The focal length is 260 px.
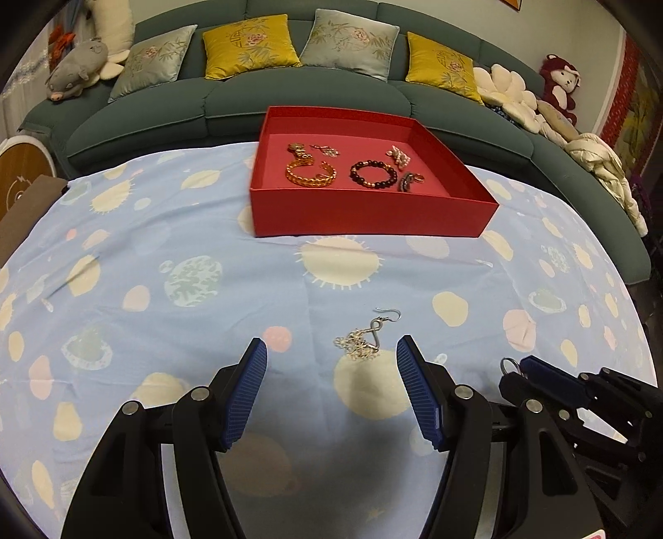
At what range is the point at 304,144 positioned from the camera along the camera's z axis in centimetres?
33.4

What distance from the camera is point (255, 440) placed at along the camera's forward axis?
0.399 feet

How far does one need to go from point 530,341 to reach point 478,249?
11.1 centimetres

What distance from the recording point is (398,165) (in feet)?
1.08

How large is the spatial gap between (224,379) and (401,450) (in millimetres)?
113

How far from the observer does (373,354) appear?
164mm

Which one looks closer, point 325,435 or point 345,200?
point 325,435

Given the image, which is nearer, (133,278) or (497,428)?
(497,428)

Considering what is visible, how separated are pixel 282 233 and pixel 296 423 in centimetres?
15.0

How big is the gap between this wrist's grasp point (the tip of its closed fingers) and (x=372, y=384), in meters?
0.04

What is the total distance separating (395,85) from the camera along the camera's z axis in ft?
2.77

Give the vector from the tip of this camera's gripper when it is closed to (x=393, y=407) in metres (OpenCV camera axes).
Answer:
(0.038, 0.045, 0.012)

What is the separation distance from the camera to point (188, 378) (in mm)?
136

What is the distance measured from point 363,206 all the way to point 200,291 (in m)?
0.14

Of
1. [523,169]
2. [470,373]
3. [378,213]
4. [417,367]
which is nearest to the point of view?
[417,367]

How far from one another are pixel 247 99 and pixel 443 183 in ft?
2.26

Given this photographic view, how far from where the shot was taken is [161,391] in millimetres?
126

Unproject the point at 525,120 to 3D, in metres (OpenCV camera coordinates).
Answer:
(1.014, -0.835, 0.871)

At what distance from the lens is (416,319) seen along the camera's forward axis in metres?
0.18

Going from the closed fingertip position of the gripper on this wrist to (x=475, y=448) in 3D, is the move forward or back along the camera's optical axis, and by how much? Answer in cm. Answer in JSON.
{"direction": "back", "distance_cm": 8.1}

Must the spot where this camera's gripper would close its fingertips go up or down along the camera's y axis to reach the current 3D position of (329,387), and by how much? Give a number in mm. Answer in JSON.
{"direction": "down", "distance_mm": 32}

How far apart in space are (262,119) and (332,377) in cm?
80.4

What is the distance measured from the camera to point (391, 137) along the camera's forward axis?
0.38 metres

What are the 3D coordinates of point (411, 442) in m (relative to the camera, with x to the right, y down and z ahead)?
(0.048, 0.100, 0.129)

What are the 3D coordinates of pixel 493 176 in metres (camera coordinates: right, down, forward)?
(0.290, -0.185, 0.373)

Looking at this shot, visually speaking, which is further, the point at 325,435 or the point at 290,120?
the point at 290,120

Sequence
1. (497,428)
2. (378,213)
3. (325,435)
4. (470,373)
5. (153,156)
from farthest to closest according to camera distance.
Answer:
(153,156) → (378,213) → (470,373) → (325,435) → (497,428)
